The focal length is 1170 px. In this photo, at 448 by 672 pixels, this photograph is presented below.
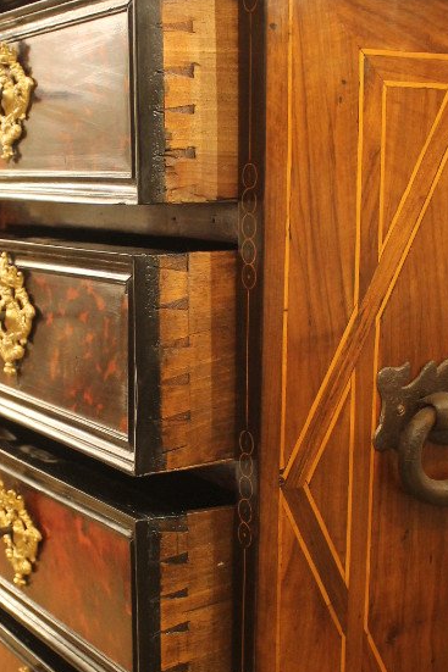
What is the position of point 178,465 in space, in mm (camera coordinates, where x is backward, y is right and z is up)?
(-792, -31, -88)

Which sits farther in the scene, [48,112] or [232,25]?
[48,112]

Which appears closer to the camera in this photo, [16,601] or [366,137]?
[366,137]

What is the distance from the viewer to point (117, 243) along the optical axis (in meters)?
0.98

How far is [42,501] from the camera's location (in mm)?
962

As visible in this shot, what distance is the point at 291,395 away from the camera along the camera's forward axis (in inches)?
31.6

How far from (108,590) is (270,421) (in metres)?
0.19

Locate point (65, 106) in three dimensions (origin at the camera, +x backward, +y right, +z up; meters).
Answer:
(-0.90, -0.12, 0.17)

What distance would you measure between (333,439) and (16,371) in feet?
0.99

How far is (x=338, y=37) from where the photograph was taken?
796 mm

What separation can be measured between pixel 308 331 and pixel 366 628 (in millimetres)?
235

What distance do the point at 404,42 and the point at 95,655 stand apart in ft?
1.64

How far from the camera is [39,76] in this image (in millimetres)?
941

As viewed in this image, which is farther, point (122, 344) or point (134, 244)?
point (134, 244)

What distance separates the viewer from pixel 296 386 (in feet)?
2.64

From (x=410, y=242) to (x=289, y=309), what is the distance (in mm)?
115

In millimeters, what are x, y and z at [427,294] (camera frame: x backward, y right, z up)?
(-866, 147, 29)

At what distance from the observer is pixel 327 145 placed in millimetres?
799

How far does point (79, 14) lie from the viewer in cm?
85

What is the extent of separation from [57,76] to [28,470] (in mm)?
319

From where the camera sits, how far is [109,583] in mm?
856
